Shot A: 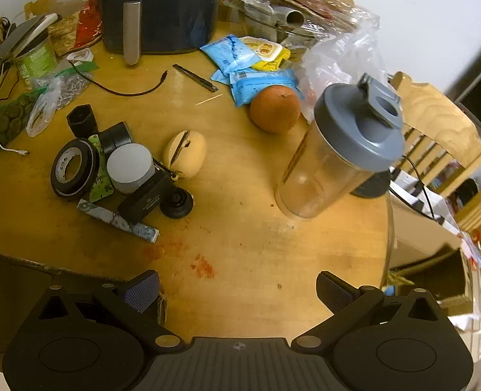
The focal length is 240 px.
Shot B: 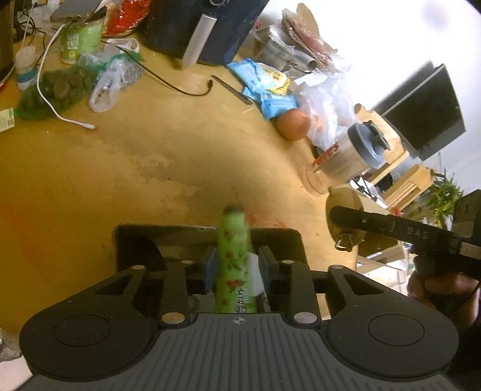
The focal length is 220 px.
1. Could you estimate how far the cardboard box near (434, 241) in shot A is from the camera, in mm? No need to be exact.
About 449 millimetres.
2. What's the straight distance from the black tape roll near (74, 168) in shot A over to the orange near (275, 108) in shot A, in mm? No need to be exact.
It comes to 294 millimetres.
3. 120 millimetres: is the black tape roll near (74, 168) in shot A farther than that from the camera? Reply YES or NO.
YES
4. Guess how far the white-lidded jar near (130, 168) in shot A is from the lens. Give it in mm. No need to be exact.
I'd say 246 millimetres.
